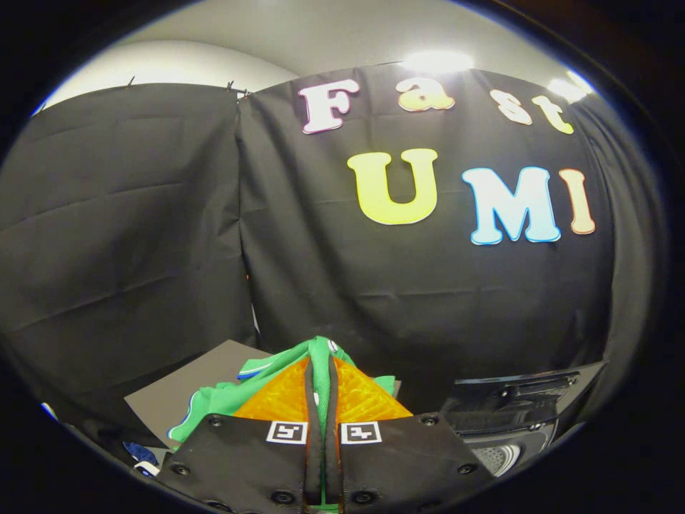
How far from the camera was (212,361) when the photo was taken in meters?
0.353

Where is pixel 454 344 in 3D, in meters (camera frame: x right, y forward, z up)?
(0.447, 0.778, -0.383)

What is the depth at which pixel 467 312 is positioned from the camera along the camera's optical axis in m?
0.754

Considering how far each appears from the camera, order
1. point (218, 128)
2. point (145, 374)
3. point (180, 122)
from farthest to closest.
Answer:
point (218, 128), point (180, 122), point (145, 374)

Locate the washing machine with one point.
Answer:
[506,421]

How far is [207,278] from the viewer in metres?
0.801

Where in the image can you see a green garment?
(220, 396)

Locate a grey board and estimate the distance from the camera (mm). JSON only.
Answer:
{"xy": [178, 392], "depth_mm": 247}

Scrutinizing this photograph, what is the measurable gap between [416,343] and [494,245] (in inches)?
20.58

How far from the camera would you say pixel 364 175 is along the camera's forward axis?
83.8 cm

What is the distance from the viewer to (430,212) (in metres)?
0.789

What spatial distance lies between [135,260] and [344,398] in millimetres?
849

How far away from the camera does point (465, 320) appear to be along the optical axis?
0.758 meters

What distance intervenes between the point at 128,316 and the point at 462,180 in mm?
1305

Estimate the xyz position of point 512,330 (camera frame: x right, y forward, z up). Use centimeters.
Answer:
(67.1, 68.7, -31.2)

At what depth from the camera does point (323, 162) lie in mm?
858

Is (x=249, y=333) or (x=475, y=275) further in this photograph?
(x=249, y=333)

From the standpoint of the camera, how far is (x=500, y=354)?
70.9cm

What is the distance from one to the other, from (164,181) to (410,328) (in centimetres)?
114.4

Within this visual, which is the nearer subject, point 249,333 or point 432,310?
point 432,310
